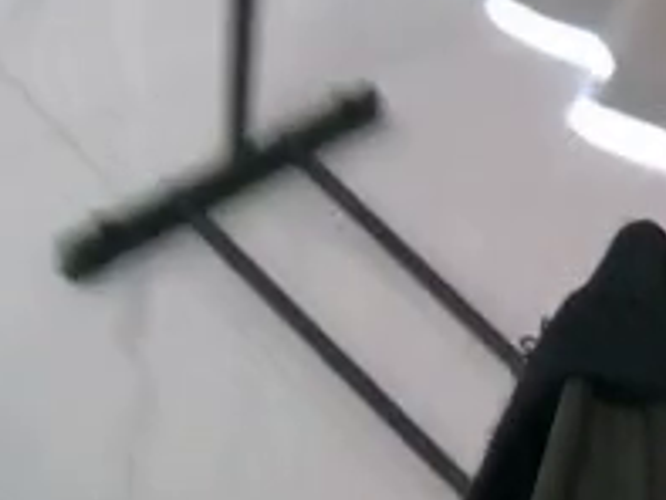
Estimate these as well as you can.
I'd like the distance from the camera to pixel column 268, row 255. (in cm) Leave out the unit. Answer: 117.9
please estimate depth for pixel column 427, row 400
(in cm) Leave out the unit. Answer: 109.8
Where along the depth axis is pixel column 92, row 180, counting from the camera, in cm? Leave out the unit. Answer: 121.2
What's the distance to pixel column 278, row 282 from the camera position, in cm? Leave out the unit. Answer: 116.4
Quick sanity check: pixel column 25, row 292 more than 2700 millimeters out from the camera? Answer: No
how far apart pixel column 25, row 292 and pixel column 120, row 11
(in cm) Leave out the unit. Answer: 39.0
